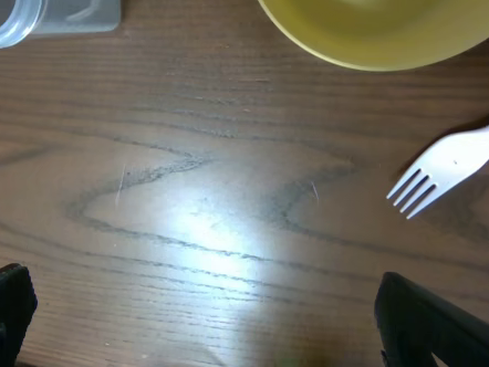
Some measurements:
- Which way should I slide the picture under the crop box to centre the fork at pixel (461, 151), left or right?
= left
- Should a rope on the yellow bowl at pixel (377, 19) be pulled leftwards to centre it in the frame?
= yes
